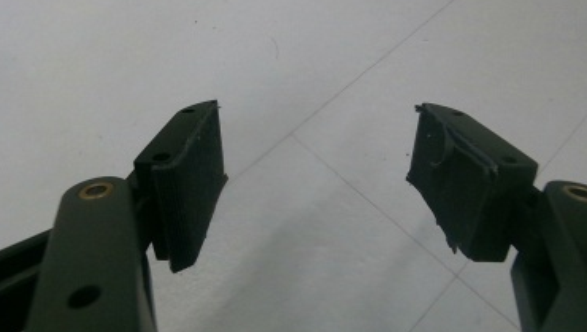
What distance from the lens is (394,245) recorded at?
0.137 m

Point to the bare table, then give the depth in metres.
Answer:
[119,51], 0.207 metres

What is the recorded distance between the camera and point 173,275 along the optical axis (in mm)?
139

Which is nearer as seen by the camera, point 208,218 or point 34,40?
point 208,218

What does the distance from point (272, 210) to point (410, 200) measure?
59 millimetres

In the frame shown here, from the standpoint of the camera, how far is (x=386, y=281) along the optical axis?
0.130 metres

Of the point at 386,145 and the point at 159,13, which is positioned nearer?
the point at 386,145

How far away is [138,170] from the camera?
0.079 meters

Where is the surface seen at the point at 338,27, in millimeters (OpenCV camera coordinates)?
(27, -81, 199)

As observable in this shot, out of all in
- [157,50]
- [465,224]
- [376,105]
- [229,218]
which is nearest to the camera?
[465,224]

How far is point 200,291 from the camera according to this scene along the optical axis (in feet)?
0.442

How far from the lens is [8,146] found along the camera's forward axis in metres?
0.177

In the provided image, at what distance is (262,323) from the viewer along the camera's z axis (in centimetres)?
12.7

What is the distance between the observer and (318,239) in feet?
0.463

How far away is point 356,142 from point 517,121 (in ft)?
0.249

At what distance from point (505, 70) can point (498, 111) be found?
28 mm

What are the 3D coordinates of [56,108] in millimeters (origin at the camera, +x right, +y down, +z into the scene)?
(-131, -32, 188)

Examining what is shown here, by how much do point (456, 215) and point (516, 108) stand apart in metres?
0.104
